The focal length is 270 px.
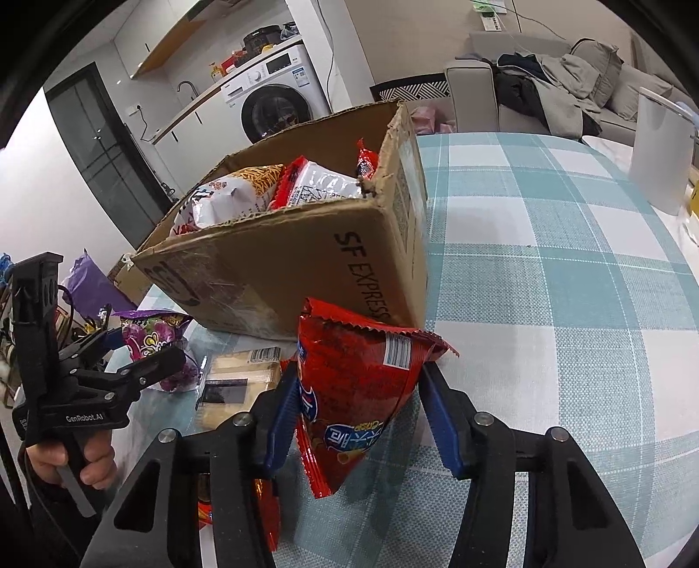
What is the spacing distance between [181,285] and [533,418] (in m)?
0.227

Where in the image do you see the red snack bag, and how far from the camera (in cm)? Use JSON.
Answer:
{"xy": [354, 393], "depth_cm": 9.6}

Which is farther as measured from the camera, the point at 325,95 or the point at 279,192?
the point at 325,95

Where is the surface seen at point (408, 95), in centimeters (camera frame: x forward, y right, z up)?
(139.2, 31.3, 139.7)

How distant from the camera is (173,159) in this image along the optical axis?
5.684 ft

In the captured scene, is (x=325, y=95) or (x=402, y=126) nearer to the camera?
(x=402, y=126)

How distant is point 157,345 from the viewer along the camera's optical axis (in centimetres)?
17.3

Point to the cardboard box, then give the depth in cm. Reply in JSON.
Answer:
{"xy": [284, 271], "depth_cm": 10.9}

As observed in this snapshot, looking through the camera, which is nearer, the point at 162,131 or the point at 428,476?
the point at 428,476

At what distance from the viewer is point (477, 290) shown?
0.547 feet

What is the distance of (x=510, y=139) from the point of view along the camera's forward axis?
304 mm

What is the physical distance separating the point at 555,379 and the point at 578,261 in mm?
100

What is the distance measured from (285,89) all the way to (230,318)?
1490 millimetres

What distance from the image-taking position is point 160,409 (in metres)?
0.183

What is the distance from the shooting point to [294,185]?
130 millimetres

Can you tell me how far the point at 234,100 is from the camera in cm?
114.9

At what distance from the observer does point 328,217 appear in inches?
3.18

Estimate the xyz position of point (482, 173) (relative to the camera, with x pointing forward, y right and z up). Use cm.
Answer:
(25.5, 13.6, 14.5)

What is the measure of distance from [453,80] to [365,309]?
1102 millimetres
